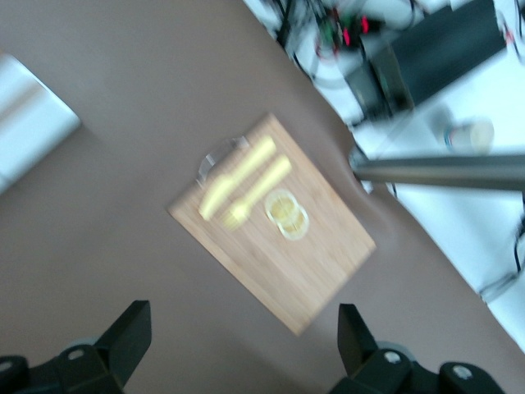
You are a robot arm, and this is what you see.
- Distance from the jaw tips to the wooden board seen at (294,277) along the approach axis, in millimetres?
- approx. 419 millimetres
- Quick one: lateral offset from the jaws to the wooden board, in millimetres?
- right 63 millimetres
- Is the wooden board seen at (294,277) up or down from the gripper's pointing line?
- down
